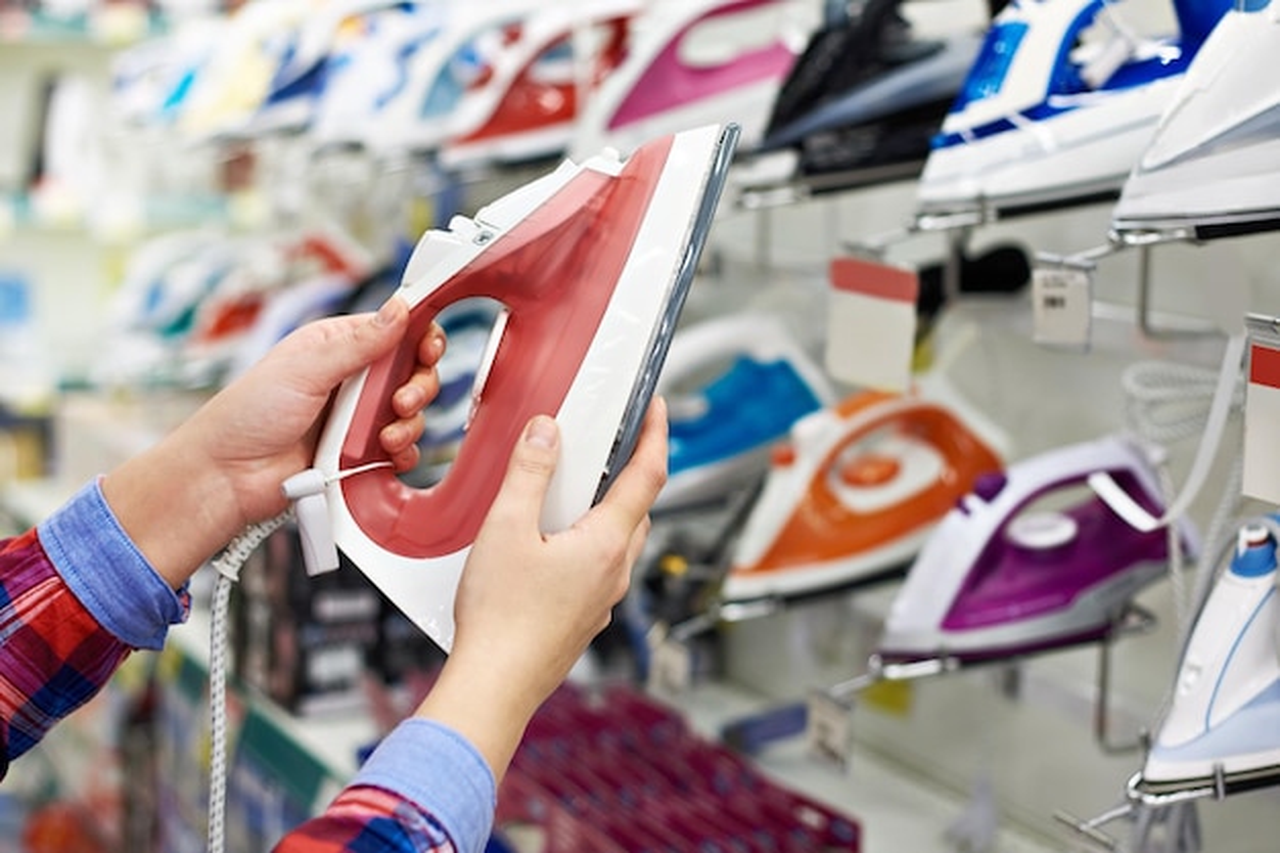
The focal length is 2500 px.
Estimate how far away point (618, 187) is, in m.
1.115
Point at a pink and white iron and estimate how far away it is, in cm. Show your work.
Position in the image: (538, 358)
Opposite edges: (326, 567), (710, 125)
Size in pixels = sqrt((710 - 326)^2 + (567 - 125)^2) = 586 px
Physical size: about 26.0 cm
Distance from the camera = focal length * physical size / size in pixels = 2500 * 26.0 / 586 = 110.9 cm
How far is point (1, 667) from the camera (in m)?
1.154
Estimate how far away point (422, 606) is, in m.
1.113
